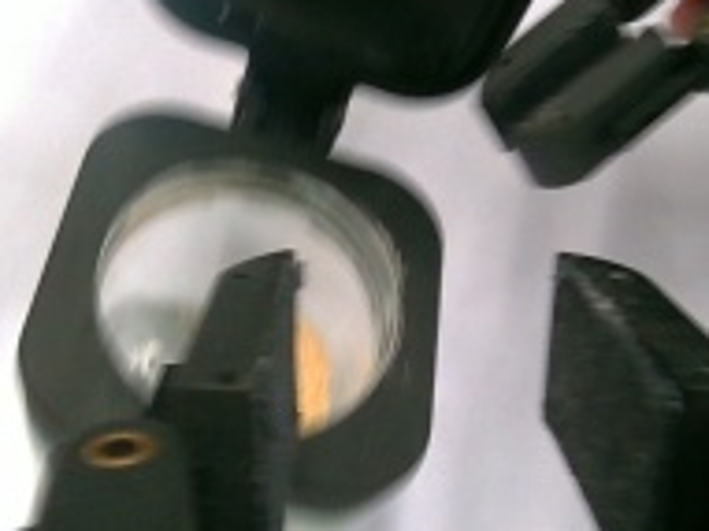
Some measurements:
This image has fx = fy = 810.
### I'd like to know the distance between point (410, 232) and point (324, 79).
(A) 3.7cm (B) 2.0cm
A

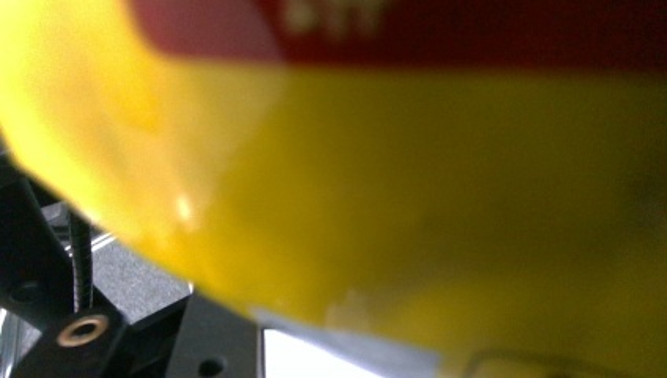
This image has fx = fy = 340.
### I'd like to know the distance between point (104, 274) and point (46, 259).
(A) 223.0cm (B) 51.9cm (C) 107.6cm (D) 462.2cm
C

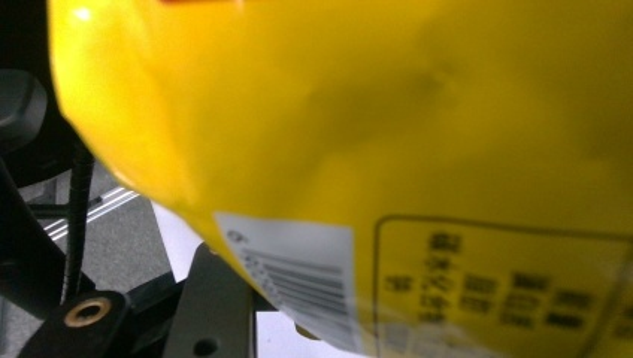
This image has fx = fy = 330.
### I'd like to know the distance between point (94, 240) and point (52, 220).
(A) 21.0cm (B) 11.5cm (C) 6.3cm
A

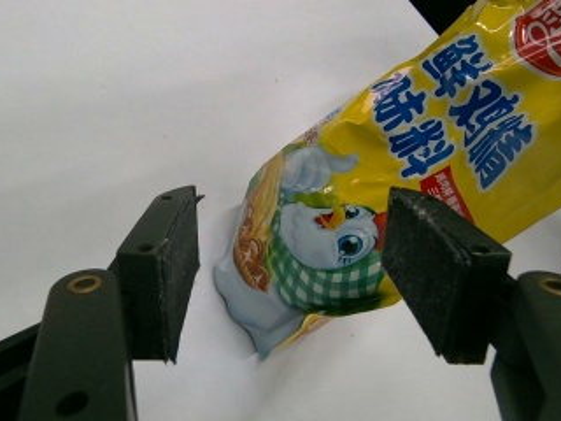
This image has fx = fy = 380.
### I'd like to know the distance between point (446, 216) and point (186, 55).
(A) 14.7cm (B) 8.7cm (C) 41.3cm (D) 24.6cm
D

